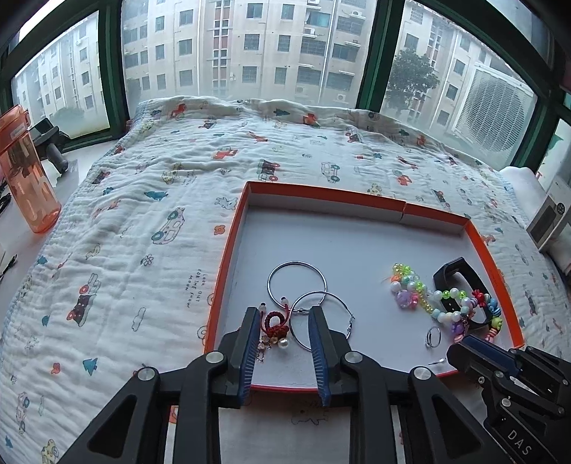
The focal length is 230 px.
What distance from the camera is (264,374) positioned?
13.4cm

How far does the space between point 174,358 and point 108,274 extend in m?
0.112

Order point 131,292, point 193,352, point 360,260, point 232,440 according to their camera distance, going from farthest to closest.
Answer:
point 360,260 > point 131,292 > point 193,352 > point 232,440

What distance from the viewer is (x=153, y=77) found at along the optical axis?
38.9 cm

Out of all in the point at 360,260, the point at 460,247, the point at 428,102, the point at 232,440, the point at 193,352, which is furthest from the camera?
the point at 428,102

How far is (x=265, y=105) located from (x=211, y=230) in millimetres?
339

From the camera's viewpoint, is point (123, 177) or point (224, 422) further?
point (123, 177)

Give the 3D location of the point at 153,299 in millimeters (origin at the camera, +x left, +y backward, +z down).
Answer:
(110, -164, 54)

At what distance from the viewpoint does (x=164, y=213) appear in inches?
9.30

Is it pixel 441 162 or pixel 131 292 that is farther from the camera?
pixel 441 162

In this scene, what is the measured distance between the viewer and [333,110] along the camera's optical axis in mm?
439

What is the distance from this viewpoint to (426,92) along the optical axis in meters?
0.411

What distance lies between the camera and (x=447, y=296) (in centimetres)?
17.0

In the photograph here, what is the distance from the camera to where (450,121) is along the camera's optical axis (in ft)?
1.480

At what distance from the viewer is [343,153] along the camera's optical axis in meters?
0.369

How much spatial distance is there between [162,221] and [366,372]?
0.238 m

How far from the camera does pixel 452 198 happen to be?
33.7 centimetres

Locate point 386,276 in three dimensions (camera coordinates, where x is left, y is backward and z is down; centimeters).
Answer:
(-9.6, -20.2, 4.1)

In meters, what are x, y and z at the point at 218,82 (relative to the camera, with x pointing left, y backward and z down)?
(0.147, -0.423, -0.338)

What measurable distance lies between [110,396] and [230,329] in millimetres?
114

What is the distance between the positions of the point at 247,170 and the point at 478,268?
0.334 m

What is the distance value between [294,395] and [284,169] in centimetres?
26.9
